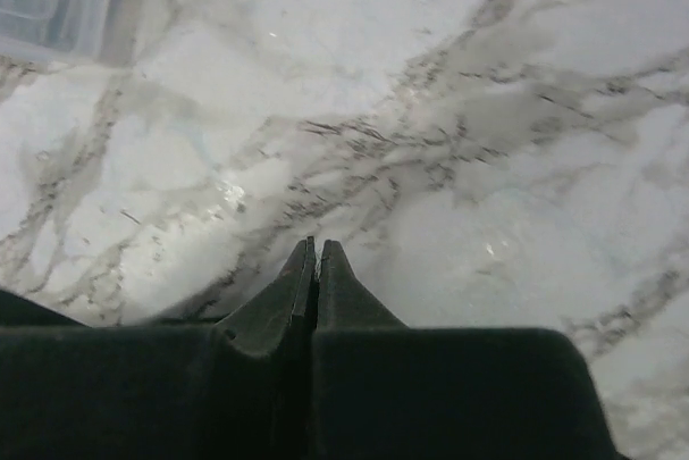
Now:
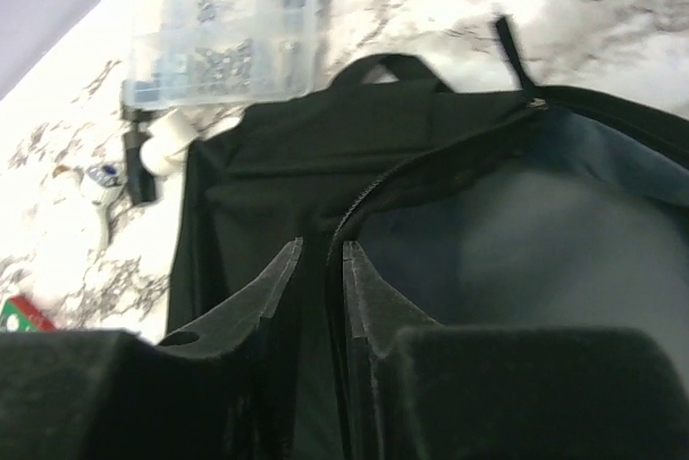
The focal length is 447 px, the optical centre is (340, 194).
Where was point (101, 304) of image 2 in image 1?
out of view
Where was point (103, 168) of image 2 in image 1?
out of view
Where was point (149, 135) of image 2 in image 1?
out of view
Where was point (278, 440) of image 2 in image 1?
on the gripper
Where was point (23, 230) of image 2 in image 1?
out of view
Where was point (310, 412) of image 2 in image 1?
out of view
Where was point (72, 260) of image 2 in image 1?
out of view
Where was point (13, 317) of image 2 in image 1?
out of view
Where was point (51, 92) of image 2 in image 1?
out of view
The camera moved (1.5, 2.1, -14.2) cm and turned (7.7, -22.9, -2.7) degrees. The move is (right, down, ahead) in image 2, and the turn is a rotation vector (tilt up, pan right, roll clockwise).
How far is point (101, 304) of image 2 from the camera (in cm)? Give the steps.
Same point in image 1: out of view, so can't triangulate
Depth by eye ≈ 48.7 cm
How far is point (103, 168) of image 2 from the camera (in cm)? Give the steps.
Same point in image 1: out of view, so can't triangulate
Depth by eye ≈ 46.1 cm
